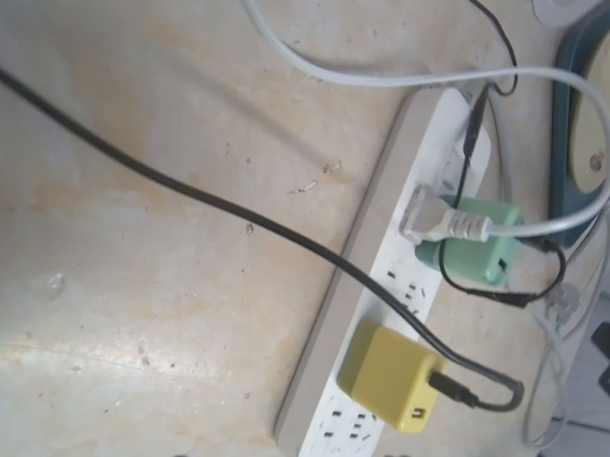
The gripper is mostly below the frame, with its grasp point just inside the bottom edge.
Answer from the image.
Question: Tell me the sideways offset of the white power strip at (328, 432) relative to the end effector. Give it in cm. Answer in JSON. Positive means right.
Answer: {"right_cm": 3.1}

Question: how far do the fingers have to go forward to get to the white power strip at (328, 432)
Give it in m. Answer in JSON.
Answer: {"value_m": 0.078}

